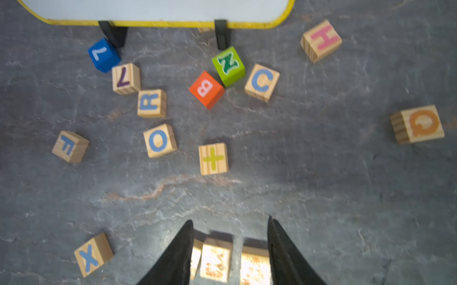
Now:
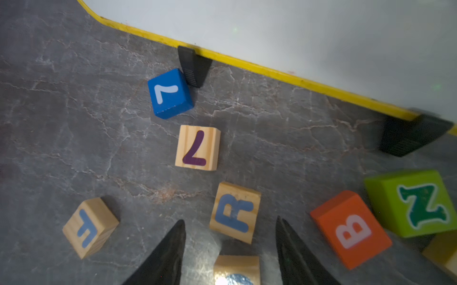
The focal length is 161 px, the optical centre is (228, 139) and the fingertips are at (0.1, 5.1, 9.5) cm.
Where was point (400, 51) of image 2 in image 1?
out of view
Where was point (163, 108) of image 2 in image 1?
[100, 62]
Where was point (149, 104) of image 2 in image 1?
[93, 67]
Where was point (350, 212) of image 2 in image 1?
[202, 79]
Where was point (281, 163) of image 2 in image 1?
[175, 74]
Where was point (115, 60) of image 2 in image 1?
[65, 48]
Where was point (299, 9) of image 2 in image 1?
out of view
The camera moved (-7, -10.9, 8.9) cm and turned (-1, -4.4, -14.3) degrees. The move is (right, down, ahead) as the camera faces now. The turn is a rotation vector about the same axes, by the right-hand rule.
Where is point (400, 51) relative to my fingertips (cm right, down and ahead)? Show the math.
Match in image 1: out of view, so can't triangulate
Estimated depth ≈ 7.6 cm
Right of the camera ≈ 8.1 cm
Down from the camera ≈ -3.9 cm
Offset = (right, down, depth) − fingertips = (8.1, -3.9, 7.6) − (0.1, 5.1, 9.5) = (8.0, -9.0, -1.9) cm
Would the fingertips close on that exact spot? no
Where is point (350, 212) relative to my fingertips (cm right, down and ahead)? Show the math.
Match in image 1: (202, 79)
Lens distortion: small, but non-square pixels can throw off triangulation
Estimated depth ≈ 9.6 cm
Right of the camera ≈ 7.3 cm
Down from the camera ≈ 4.1 cm
Offset = (right, down, depth) − fingertips = (7.3, 4.1, 9.6) − (0.1, 5.1, 9.5) = (7.2, -1.0, 0.1) cm
Would the fingertips close on that exact spot? no
